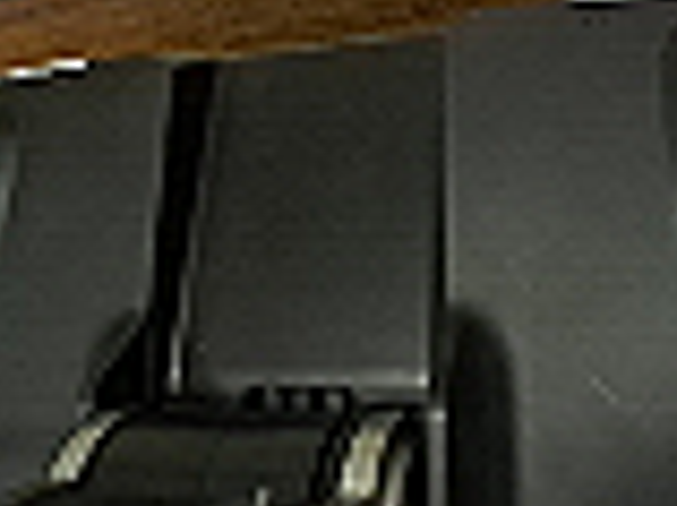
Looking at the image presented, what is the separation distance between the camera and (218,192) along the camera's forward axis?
546 mm

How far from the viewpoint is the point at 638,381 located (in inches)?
15.39

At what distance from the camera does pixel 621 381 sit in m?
0.39

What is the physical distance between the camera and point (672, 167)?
40.1cm

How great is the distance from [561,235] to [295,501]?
0.638 feet

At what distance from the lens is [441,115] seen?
1.627 ft

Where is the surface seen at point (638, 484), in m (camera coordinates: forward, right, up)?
(0.382, 0.149, -0.115)

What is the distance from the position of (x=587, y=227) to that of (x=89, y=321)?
31.7 centimetres

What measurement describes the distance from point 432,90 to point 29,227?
11.50 inches

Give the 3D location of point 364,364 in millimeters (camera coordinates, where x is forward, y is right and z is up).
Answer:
(470, 16, -66)

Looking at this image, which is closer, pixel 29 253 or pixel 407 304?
pixel 407 304

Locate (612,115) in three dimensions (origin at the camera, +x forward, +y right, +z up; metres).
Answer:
(0.417, 0.153, 0.077)

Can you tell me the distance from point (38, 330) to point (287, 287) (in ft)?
0.55

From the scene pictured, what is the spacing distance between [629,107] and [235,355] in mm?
284

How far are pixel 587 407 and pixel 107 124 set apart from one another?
1.202 feet

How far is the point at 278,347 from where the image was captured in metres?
0.50

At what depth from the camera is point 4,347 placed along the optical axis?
1.783 ft

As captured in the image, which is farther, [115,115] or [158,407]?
[115,115]

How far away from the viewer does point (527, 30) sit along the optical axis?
0.44 m

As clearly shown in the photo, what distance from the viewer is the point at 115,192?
1.751ft

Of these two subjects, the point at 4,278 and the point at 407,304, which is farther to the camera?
the point at 4,278
